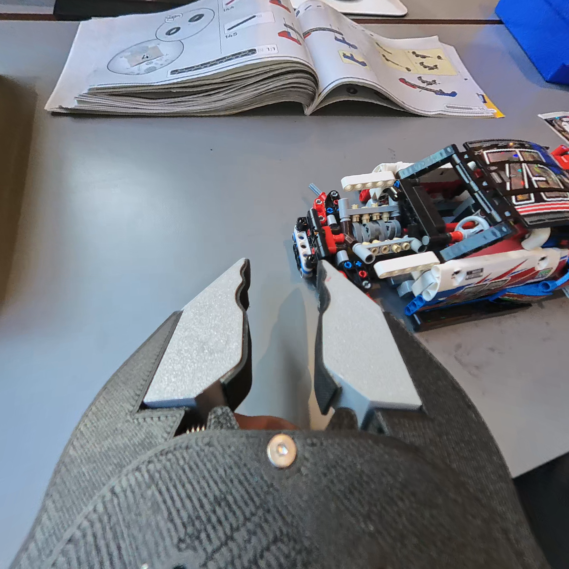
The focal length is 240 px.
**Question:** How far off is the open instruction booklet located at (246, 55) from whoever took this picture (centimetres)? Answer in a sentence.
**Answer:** It's 23.0 centimeters away.

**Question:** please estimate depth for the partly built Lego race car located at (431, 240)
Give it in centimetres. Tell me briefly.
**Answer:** Around 14.7 centimeters.

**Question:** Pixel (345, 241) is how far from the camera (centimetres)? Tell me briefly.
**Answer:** Depth: 17.0 centimeters.

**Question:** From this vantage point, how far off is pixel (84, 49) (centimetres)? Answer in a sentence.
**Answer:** It's 28.1 centimeters away.

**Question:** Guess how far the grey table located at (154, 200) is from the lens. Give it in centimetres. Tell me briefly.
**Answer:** About 20.2 centimeters.

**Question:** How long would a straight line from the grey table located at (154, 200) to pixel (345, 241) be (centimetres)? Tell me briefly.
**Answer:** About 16.3 centimeters, straight-line.

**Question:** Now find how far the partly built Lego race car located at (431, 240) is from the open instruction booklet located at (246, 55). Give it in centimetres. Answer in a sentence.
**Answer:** I get 24.6 centimeters.

